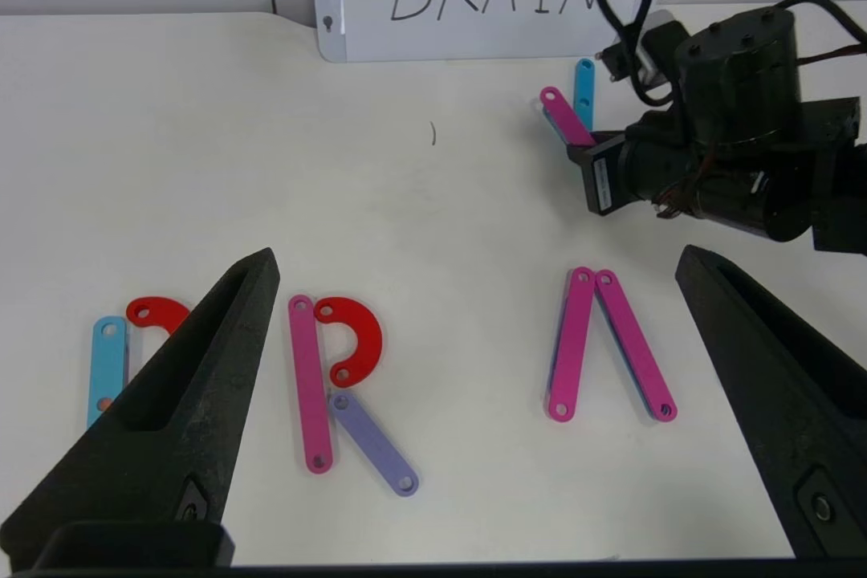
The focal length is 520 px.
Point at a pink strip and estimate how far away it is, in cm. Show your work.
Pixel: (657, 394)
Endpoints: (600, 270), (668, 420)
Size in the image = sqrt((668 - 600)^2 + (420 - 270)^2) = 165 px
Actual size ≈ 13.1 cm
Depth = focal length * actual size / size in the image = 520 * 13.1 / 165 = 41.3 cm
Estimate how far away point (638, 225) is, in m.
0.48
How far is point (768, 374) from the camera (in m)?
0.09
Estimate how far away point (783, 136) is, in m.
0.32
